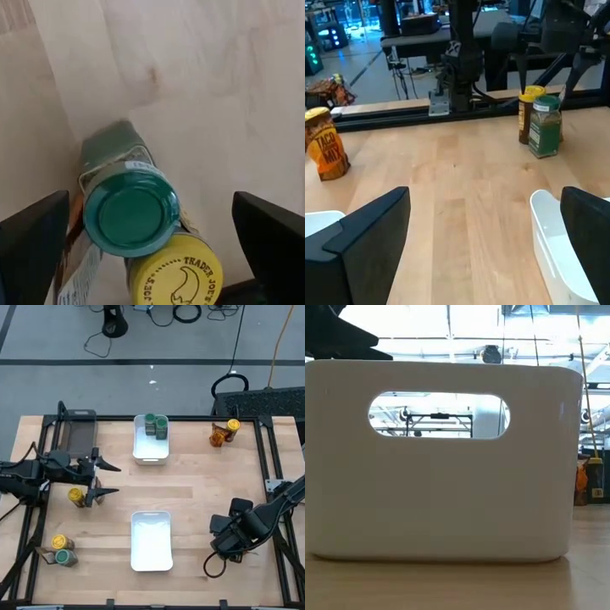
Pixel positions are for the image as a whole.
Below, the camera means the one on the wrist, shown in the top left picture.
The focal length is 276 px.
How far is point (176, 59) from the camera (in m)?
0.210
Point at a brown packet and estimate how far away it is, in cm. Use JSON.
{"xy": [74, 253], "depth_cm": 14.7}
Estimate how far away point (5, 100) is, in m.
0.205
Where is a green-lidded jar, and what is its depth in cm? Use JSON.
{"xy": [130, 210], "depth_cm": 12.2}
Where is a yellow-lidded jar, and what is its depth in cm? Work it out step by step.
Position in the image: (174, 271)
Edge pixels: (130, 269), (221, 269)
Apparent size = 221 - 130 = 91 px
True size ≈ 4.6 cm
Distance from the camera = focal length * true size / apparent size = 276 * 4.6 / 91 = 14.0 cm
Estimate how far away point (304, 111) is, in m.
0.232
